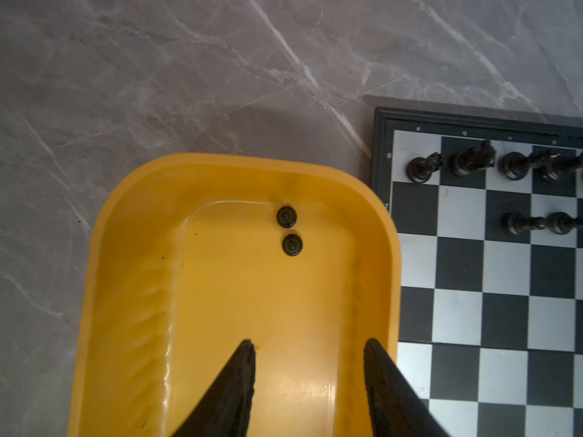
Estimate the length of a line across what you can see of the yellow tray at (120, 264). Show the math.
True size ~ 16.3 cm
Edge pixels: (85, 292), (398, 307)
Size in the image = sqrt((398 - 85)**2 + (307 - 292)**2) = 313 px
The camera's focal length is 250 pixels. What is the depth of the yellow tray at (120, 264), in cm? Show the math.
Depth = focal length * true size / size in the image = 250 * 16.3 / 313 = 13.0 cm
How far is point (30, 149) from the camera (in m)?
0.193
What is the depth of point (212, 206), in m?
0.192
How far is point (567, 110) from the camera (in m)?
0.212
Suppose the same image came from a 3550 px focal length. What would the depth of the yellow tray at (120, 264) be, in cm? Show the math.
Depth = focal length * true size / size in the image = 3550 * 16.3 / 313 = 184.9 cm
